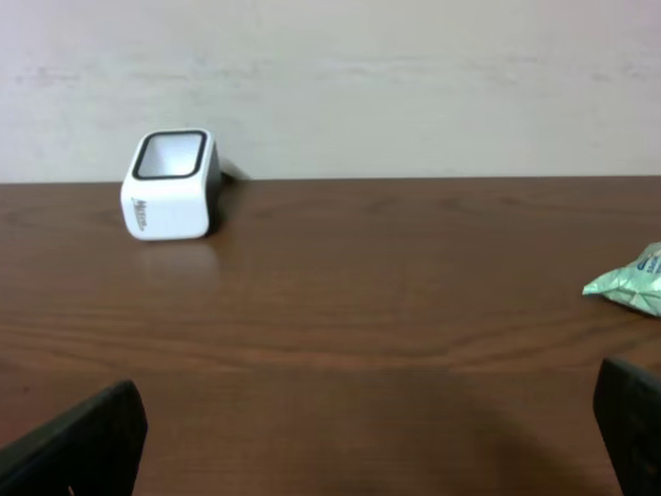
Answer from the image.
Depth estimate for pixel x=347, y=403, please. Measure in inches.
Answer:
Around 11.8in.
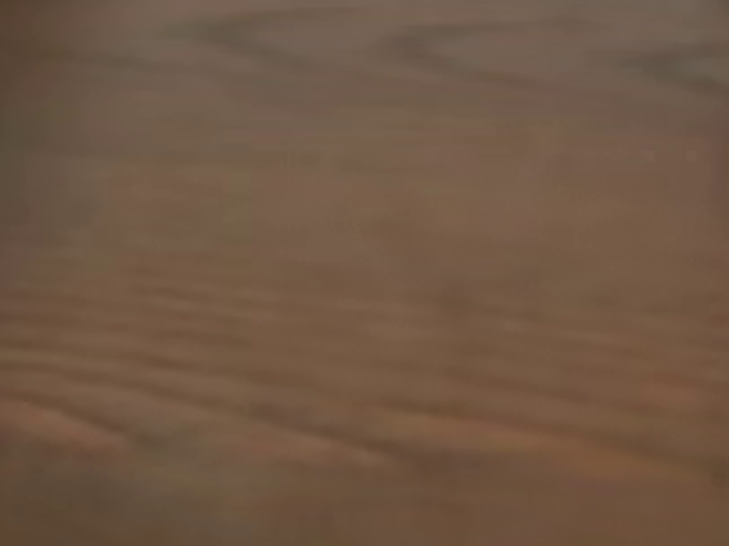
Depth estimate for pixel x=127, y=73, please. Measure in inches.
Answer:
Around 18.9in.
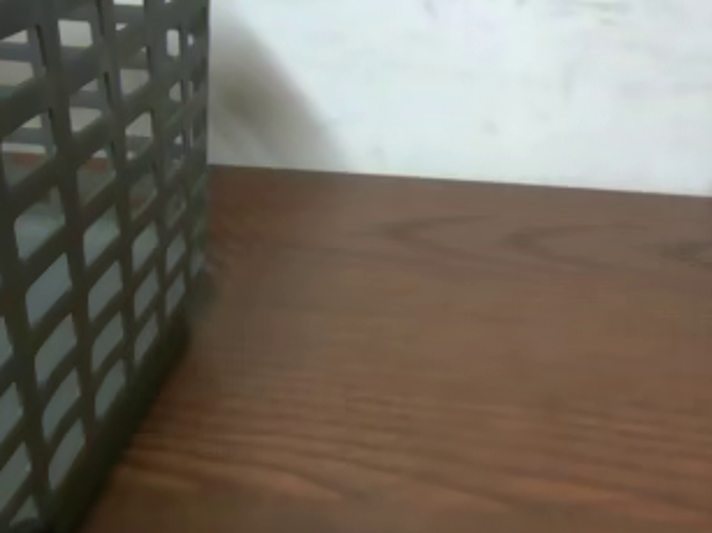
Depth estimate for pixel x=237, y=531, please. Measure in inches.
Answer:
Around 12.1in.
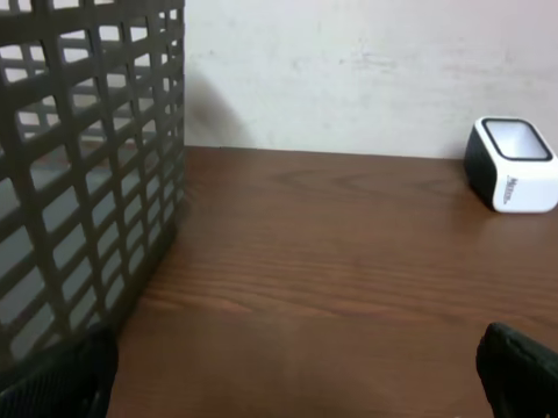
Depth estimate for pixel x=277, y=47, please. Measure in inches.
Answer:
Around 20.4in.
